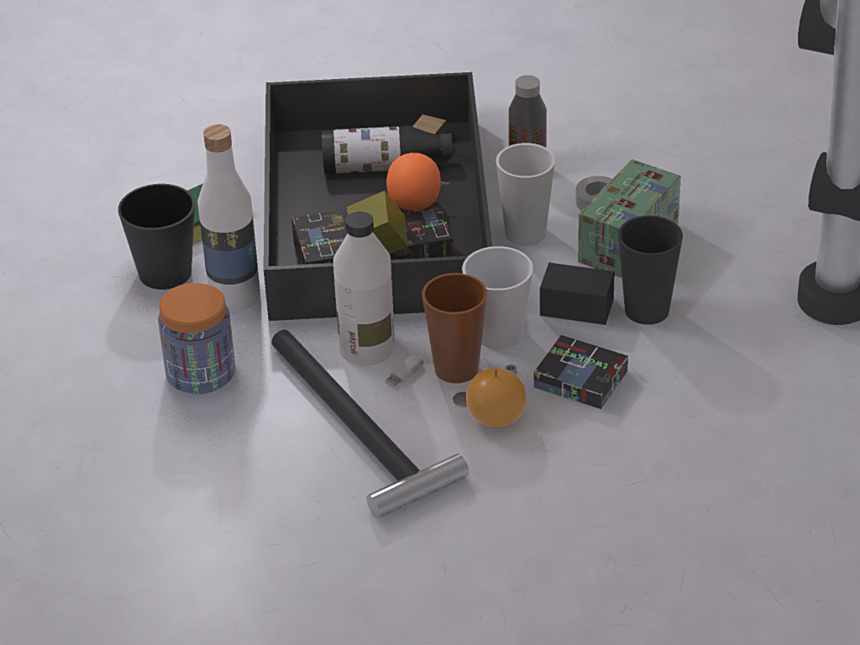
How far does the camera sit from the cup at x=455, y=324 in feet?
7.8 ft.
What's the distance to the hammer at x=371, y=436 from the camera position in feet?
7.7 ft.
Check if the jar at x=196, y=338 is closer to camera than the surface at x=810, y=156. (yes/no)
Yes.
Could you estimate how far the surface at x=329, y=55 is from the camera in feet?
9.8 ft.
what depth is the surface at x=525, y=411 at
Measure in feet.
7.9 ft.
